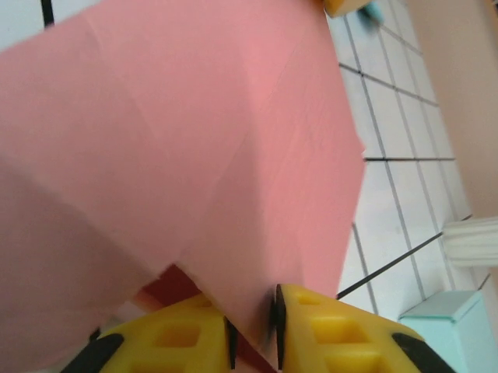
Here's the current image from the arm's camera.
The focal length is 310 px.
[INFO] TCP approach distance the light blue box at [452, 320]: 3.9in
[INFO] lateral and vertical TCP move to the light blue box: 6.1in to the right and 4.9in down
